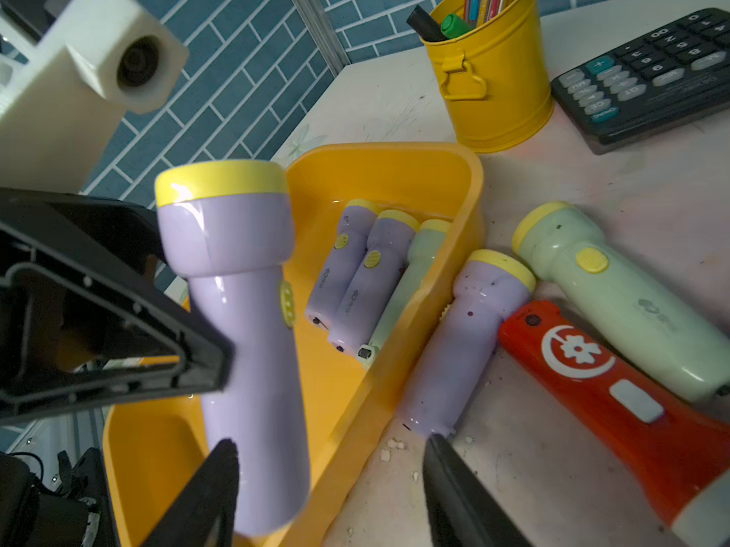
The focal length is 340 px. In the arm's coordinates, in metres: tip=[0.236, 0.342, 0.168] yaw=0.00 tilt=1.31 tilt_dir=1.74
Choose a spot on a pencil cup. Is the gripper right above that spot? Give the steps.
Pencil cup: at (490, 65)
Going straight down, the gripper lands at: (480, 540)
Error right in the picture ≈ 0.121 m
Error up in the picture ≈ 0.272 m
Picture right, in the arm's axes = (cos(yaw), sin(yaw)) = (cos(0.00), sin(0.00)) = (1.000, 0.000)
Picture up, in the arm's axes = (-sin(yaw), cos(yaw)) = (0.000, 1.000)
Move = error right × picture right + error up × picture up = 0.121 × (1.000, 0.000) + 0.272 × (0.000, 1.000) = (0.121, 0.272) m
Target = tip + move = (0.236, 0.342) + (0.121, 0.272) = (0.357, 0.614) m
Distance to move = √(0.121² + 0.272²) = 0.298 m
Lined up (within 0.02 m)? 0.298 ≥ 0.02, so no
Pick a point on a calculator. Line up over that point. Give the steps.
Calculator: at (709, 61)
Going straight down, the gripper lands at: (480, 540)
Error right in the picture ≈ 0.245 m
Error up in the picture ≈ 0.235 m
Picture right, in the arm's axes = (cos(yaw), sin(yaw)) = (cos(0.00), sin(0.00)) = (1.000, 0.000)
Picture up, in the arm's axes = (-sin(yaw), cos(yaw)) = (0.000, 1.000)
Move = error right × picture right + error up × picture up = 0.245 × (1.000, 0.000) + 0.235 × (0.000, 1.000) = (0.245, 0.235) m
Target = tip + move = (0.236, 0.342) + (0.245, 0.235) = (0.481, 0.577) m
Distance to move = √(0.245² + 0.235²) = 0.339 m
Lined up to begin with (within 0.02 m)? 0.339 ≥ 0.02, so no
